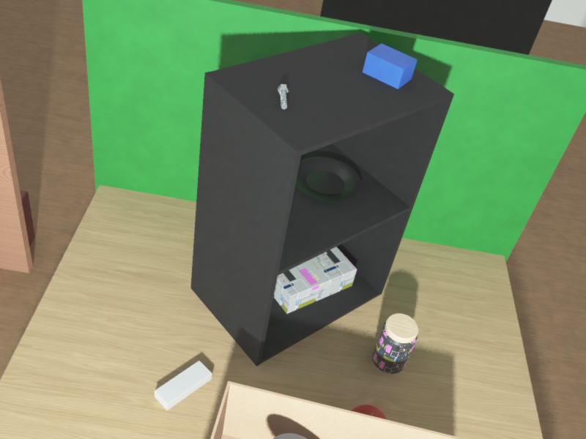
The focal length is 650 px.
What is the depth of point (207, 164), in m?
1.211
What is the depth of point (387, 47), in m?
1.188
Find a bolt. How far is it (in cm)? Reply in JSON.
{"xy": [283, 93], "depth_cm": 107.3}
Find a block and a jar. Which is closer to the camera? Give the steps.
Block: at (389, 66), depth ≈ 115.1 cm
Jar: at (395, 343), depth ≈ 131.3 cm
Compare the depths: 115.1 < 131.3
Answer: block
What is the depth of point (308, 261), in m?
1.495
